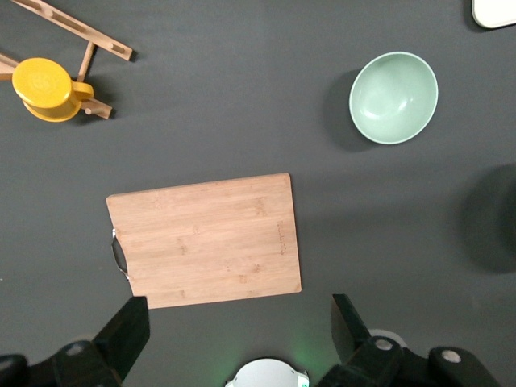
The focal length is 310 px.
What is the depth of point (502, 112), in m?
0.53
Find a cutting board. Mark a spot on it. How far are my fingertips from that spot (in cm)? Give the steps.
Where the fingertips would meet: at (240, 315), depth ≈ 16.4 cm
Cutting board: at (206, 242), depth ≈ 58.1 cm
Forward = object depth - fingertip depth = 58.1 - 16.4 = 41.7 cm
Right of the fingertips ≈ -8.9 cm
Down from the fingertips ≈ 2.2 cm
Straight-line distance = √(forward² + right² + down²) = √(41.7² + (-8.9)² + 2.2²) = 42.7 cm
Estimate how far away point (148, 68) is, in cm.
50.5
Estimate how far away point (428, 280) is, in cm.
62.2
